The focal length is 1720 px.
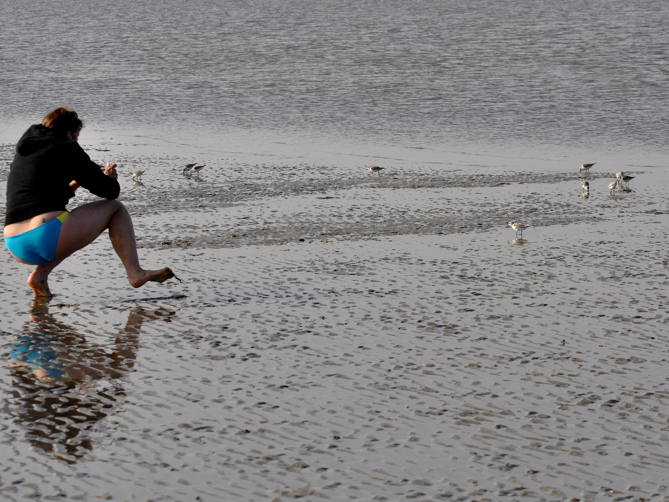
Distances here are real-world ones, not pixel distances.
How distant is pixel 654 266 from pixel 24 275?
5.15m

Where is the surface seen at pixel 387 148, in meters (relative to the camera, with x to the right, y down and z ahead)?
(0.89, -1.72, 28.69)

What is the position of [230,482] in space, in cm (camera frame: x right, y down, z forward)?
(-44, 97, 722)

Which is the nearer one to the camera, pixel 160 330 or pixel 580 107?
pixel 160 330

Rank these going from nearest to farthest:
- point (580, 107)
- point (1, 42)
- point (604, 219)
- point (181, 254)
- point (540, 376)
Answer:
point (540, 376) < point (181, 254) < point (604, 219) < point (580, 107) < point (1, 42)

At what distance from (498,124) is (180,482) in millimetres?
26166

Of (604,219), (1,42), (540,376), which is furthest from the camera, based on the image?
(1,42)

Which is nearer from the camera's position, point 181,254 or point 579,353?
point 579,353

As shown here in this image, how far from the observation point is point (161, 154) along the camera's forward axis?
27412mm

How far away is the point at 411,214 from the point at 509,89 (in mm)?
22547

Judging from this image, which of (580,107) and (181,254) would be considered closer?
(181,254)

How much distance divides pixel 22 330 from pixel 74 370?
4.75 feet

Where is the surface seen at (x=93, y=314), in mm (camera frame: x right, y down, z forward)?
(-1630, 428, 11605)

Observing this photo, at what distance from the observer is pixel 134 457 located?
7592 mm

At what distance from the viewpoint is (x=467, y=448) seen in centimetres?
792

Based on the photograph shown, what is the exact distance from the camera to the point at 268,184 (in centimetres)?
2177

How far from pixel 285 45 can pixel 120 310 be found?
48051 millimetres

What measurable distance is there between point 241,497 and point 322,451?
0.89 meters

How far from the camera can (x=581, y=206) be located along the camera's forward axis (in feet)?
64.6

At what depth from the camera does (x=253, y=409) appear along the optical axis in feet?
28.5

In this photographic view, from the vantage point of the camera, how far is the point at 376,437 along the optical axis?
26.6 feet

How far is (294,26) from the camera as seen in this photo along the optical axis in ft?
232

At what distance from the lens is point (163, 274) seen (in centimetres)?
1206
